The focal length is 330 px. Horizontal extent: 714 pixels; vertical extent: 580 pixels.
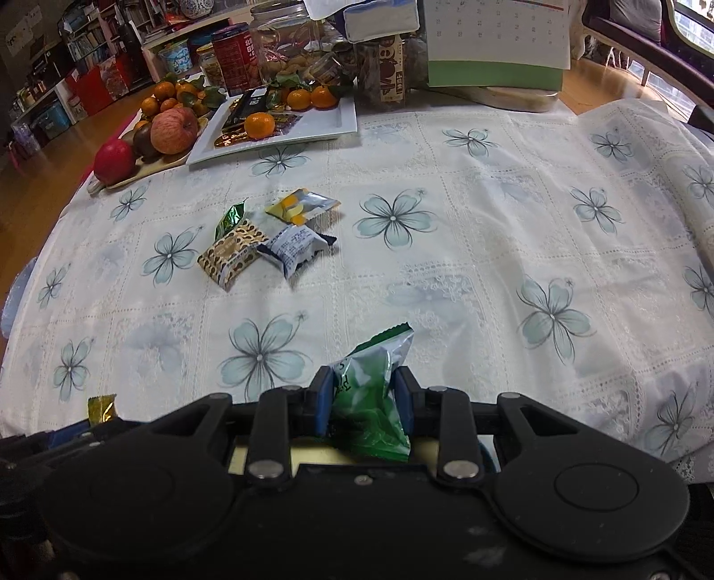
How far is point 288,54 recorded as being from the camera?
577mm

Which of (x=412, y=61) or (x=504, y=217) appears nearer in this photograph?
(x=504, y=217)

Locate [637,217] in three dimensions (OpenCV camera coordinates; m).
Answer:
(0.342, -0.095, 0.308)

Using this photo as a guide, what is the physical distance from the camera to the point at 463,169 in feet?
1.17

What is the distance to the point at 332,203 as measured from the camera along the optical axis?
0.32 meters

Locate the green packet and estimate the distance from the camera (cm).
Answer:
[370,393], 13.3 cm

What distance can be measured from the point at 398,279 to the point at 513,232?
0.401 feet

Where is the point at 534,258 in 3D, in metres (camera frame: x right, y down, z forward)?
(0.157, -0.032, 0.281)

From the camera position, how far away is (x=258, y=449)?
0.06 m

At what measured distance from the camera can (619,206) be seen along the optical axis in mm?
320

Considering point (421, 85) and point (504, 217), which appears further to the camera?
point (421, 85)

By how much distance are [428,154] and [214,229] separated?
0.877 ft

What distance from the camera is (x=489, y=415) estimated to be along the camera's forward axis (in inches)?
3.40

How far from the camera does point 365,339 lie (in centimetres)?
25.6

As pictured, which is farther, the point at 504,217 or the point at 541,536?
the point at 504,217

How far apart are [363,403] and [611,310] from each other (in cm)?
25.6

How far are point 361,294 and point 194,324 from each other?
156mm

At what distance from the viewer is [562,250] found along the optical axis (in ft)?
0.95
